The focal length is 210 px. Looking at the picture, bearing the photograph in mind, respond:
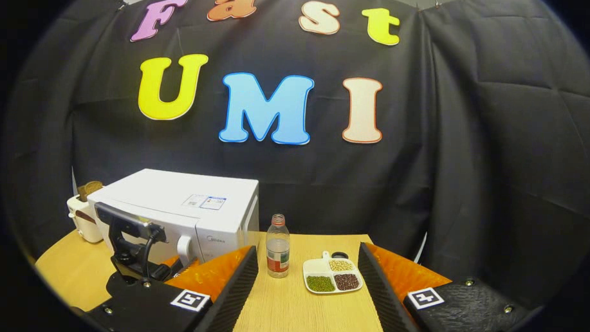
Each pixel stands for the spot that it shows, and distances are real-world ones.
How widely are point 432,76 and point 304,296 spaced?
3.502 feet

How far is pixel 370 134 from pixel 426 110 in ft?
0.977

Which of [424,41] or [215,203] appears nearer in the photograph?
[215,203]

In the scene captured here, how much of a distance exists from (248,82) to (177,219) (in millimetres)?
618

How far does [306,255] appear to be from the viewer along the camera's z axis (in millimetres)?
590

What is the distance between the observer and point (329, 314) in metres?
0.351

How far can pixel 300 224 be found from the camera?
0.820 m

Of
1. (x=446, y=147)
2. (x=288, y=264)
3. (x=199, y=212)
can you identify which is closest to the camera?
(x=199, y=212)

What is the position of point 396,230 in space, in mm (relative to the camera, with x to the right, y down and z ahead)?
(438, 325, 783)

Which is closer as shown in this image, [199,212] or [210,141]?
[199,212]

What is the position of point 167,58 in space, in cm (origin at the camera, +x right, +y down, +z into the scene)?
(-56.3, -52.2, 64.7)

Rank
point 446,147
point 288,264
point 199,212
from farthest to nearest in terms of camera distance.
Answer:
point 446,147, point 288,264, point 199,212

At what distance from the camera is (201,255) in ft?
1.089

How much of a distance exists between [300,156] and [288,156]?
44 millimetres

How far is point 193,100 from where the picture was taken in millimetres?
705

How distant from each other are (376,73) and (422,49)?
0.334m

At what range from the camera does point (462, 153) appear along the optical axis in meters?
0.585

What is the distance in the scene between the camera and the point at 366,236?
69.7 cm

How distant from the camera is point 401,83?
75.4cm

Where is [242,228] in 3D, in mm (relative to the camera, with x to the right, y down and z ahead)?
(-102, 136, 369)

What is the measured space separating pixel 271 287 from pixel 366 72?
93.3 cm

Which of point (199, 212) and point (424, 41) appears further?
point (424, 41)

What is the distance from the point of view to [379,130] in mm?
784
